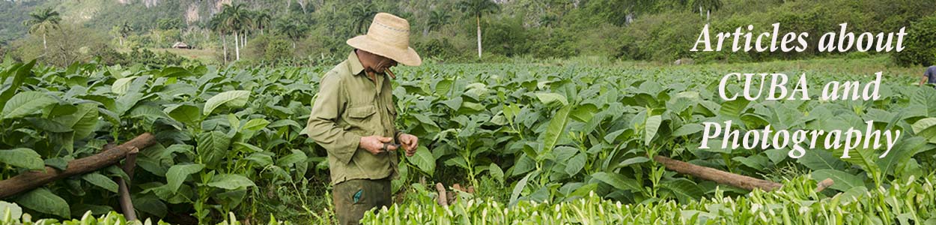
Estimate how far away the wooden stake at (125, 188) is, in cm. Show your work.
Opposite edges: (129, 150), (129, 220)
Real size: about 29.5 cm
Size in the image = 220 - 150 = 70 px
Focal length: about 610 px
Distance = focal length * real size / size in the image = 610 * 29.5 / 70 = 257.1 cm
